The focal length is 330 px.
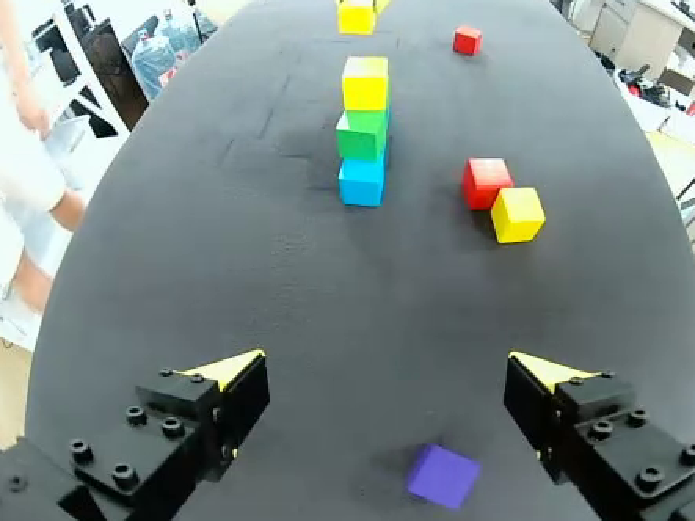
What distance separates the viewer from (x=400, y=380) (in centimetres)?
19.8

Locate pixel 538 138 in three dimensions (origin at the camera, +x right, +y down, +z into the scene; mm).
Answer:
(193, -122, 278)

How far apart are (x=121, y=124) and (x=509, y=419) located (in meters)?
1.905

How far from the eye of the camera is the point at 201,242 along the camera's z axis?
262 millimetres

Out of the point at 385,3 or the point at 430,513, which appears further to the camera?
the point at 385,3

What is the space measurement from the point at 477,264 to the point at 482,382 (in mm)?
86

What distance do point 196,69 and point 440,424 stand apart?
535 mm

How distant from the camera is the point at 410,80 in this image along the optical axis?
13.13 inches

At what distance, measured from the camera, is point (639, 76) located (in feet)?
3.586

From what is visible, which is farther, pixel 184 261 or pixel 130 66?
pixel 130 66

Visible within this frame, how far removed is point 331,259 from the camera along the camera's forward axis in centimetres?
24.2

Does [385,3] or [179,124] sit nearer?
[385,3]

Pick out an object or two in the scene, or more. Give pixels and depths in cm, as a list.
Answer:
- purple cube (444, 476): 14.3 cm

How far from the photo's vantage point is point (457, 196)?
0.256 meters

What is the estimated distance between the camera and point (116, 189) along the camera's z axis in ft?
1.014

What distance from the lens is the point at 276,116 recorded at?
1.067ft

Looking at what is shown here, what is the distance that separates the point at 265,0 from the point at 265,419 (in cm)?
74.8

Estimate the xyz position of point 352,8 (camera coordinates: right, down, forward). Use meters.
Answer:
(-0.003, -0.228, 0.238)
